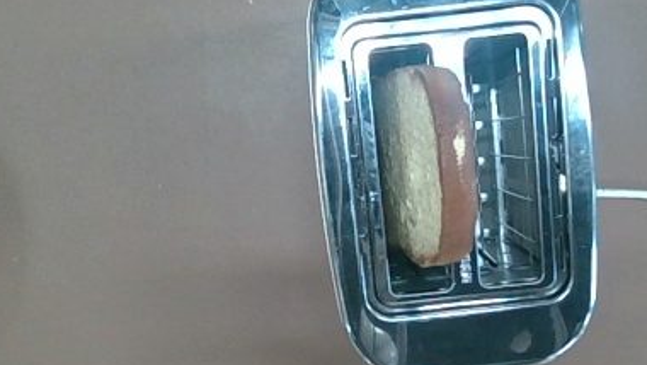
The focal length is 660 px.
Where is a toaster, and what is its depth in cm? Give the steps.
Position in the image: (475, 4)
Edge pixels: (319, 175), (590, 149)
Size in the image = sqrt((590 - 319)^2 + (175 - 149)^2) = 272 px
Physical size ≈ 15.3 cm
Distance = focal length * physical size / size in the image = 660 * 15.3 / 272 = 37.1 cm
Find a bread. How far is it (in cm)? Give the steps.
Position in the image: (423, 115)
Edge pixels: (419, 65), (436, 265)
Size in the image = sqrt((436 - 419)^2 + (265 - 65)^2) = 201 px
Physical size ≈ 10.1 cm
Distance = focal length * physical size / size in the image = 660 * 10.1 / 201 = 33.2 cm
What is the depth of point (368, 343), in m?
0.386
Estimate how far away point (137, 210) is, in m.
0.555
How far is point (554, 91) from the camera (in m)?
0.367
